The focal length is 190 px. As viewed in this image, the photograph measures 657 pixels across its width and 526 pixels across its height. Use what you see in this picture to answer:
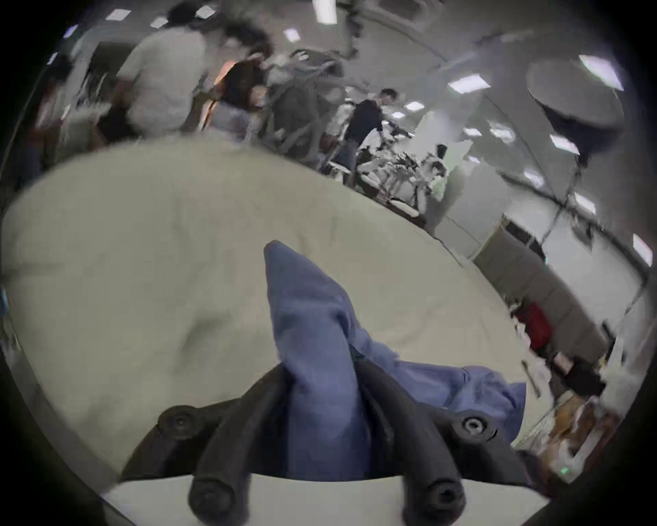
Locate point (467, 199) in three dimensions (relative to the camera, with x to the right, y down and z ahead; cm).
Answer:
(227.0, -105.1, 257.6)

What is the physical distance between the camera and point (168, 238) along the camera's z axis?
0.693 ft

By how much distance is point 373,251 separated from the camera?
18.71 inches

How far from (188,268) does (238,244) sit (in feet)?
0.295

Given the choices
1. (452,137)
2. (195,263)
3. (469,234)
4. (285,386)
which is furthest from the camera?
(452,137)

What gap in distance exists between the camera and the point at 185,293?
0.172 m

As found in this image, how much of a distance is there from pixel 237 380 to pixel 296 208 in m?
0.409

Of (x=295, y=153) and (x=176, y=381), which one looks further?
(x=295, y=153)

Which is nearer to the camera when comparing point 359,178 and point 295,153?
point 295,153

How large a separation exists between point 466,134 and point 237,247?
25.699 ft

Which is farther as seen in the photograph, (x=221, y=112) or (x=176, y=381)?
(x=221, y=112)

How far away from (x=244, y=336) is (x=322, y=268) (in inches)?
6.97

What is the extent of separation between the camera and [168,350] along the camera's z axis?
12.3 centimetres

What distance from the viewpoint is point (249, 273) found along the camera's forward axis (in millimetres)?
243

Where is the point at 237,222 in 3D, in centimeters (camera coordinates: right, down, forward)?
(-16.1, -7.3, 31.6)

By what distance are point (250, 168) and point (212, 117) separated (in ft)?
3.382

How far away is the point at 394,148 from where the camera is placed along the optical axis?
10.119 feet

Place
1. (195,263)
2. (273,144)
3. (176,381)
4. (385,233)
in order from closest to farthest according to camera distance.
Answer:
(176,381), (195,263), (385,233), (273,144)

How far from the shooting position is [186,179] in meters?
0.349

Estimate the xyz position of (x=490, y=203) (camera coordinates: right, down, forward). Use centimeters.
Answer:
(273.5, -102.8, 246.9)

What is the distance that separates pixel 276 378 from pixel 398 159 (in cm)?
367.4

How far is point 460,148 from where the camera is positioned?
275.5 cm

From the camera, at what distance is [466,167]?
2.571 m
